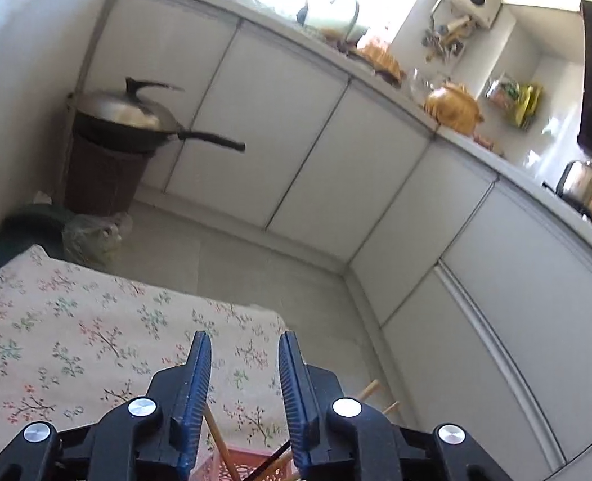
Prompt: Which of the floral tablecloth at <50, 340> and the brown bin at <104, 179> is at the front, depth-wise?
Response: The floral tablecloth.

Prompt: Going by depth from the camera, is pixel <163, 241> the nearer one relative to pixel <528, 139>? (Y/N)
Response: Y.

Prompt: Pixel <470, 60> from the brown bin at <104, 179>, distance?
Response: Around 1.781 metres.

Prompt: Pick the farther one: pixel <216, 364> or pixel <360, 16>.
Response: Pixel <360, 16>.

Prompt: Need the farther of pixel <470, 60> and pixel <226, 270> from the camera.
Response: Pixel <470, 60>.

